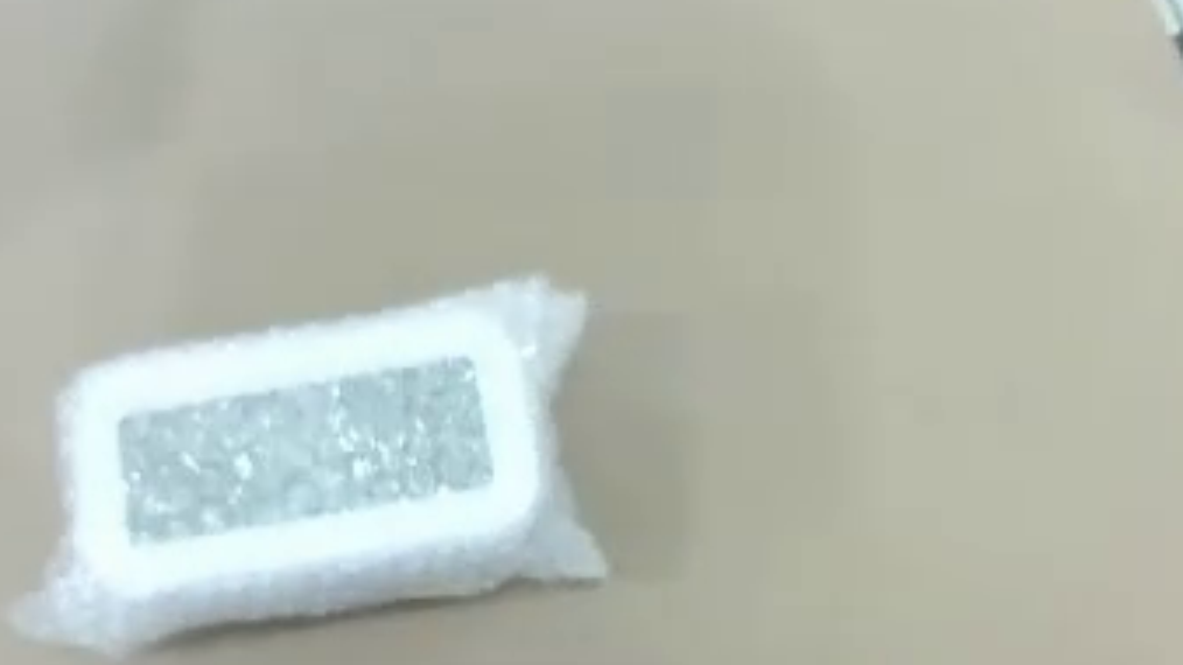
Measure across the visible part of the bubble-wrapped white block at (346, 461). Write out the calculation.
Physical size ≈ 14.7 cm
Endpoints: (69, 503), (553, 430)
Size in the image = √((553 - 69)² + (503 - 430)²) = 489 px
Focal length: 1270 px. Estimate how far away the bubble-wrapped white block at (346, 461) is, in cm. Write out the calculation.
Depth = focal length × physical size / size in the image = 1270 × 14.7 / 489 = 38.2 cm
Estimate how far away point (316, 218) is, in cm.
45.5
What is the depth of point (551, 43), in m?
0.476
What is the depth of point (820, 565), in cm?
40.8
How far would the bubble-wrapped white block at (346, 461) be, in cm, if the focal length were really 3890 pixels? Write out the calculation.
Depth = focal length × physical size / size in the image = 3890 × 14.7 / 489 = 116.9 cm
